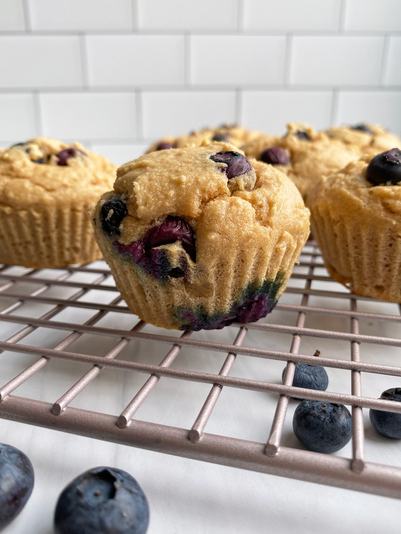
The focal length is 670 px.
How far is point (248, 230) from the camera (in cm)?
20.6
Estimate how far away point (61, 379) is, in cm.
20.8
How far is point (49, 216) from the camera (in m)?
0.26
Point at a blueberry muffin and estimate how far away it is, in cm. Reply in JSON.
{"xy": [200, 235], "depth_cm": 20.5}
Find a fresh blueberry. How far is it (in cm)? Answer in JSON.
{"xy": [322, 426], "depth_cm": 17.6}
